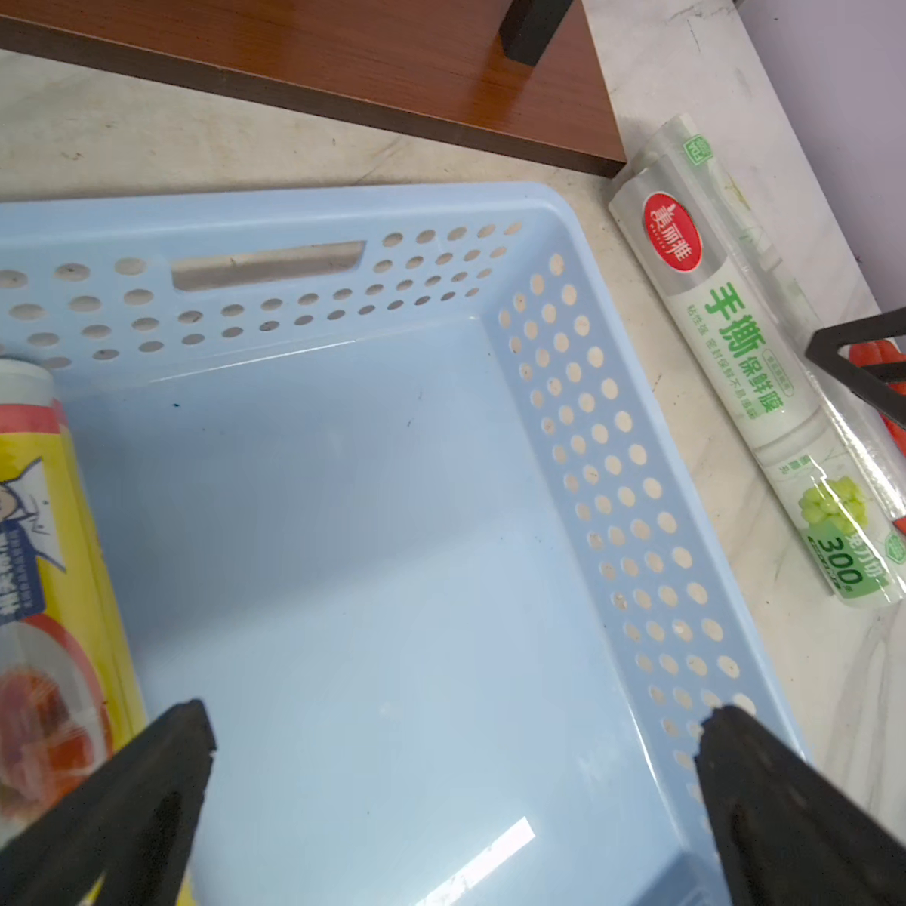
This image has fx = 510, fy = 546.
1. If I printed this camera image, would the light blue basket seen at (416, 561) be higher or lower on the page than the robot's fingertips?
higher
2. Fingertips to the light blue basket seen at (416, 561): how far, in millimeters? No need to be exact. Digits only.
143
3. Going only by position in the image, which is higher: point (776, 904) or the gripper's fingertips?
the gripper's fingertips
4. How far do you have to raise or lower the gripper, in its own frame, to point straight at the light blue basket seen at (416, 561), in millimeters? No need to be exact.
down 63
